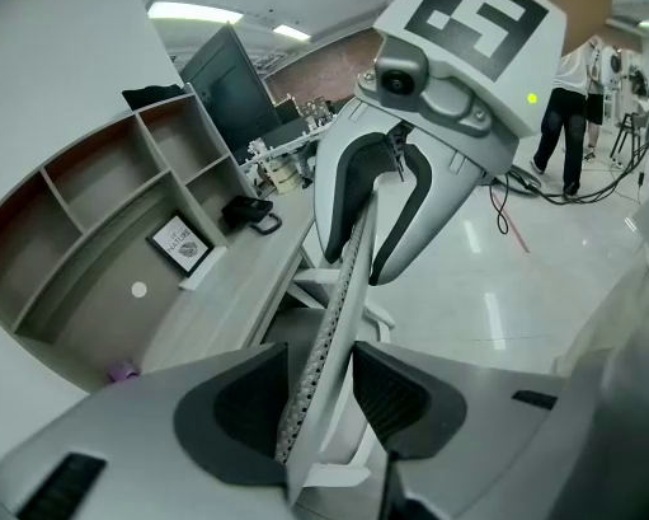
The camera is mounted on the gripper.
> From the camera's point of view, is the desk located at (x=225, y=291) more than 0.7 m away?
No
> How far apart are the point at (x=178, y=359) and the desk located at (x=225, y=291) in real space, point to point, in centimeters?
20.6 cm
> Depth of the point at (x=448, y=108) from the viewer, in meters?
0.071 m
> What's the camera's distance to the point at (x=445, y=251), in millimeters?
1084 mm
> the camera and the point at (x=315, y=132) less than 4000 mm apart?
Yes
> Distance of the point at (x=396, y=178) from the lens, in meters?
2.011 m
